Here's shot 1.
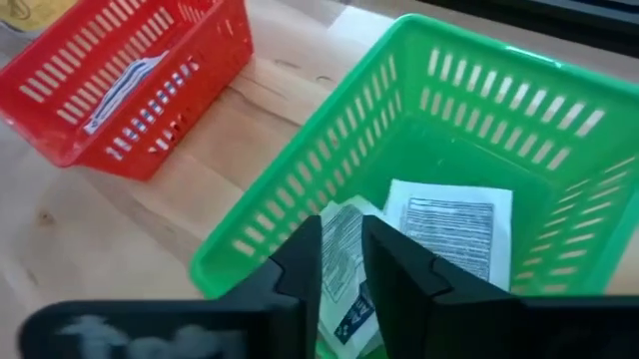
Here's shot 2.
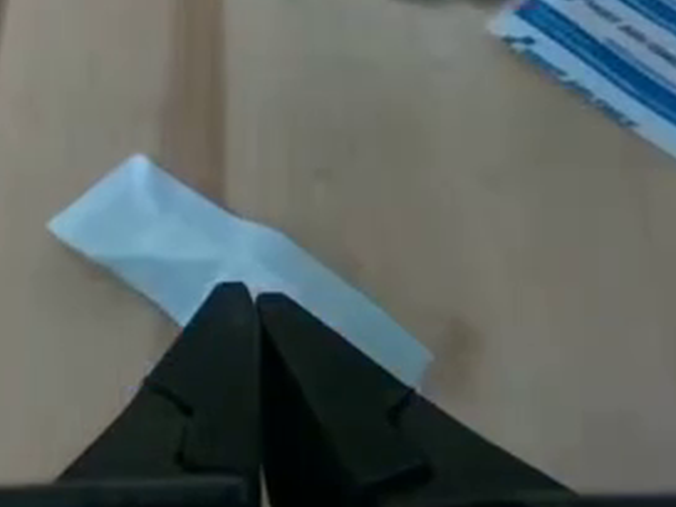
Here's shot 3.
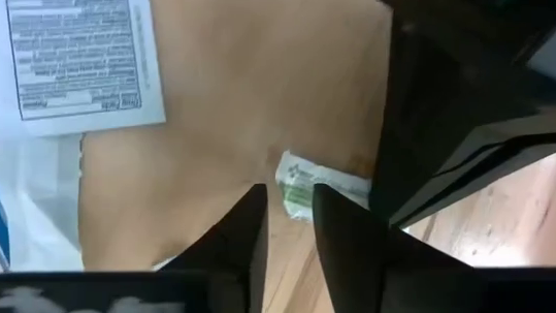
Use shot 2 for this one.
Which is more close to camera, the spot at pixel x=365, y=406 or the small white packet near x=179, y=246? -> The spot at pixel x=365, y=406 is nearer the lens.
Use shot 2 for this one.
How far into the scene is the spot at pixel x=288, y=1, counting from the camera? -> Around 15.5 cm.
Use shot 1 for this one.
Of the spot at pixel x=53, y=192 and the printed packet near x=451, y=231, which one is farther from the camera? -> Probably the spot at pixel x=53, y=192.
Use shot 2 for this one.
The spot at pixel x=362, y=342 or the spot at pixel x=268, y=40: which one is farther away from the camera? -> The more distant is the spot at pixel x=268, y=40.
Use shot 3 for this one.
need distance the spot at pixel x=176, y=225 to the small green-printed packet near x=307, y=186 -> Around 4.8 cm, point to point.
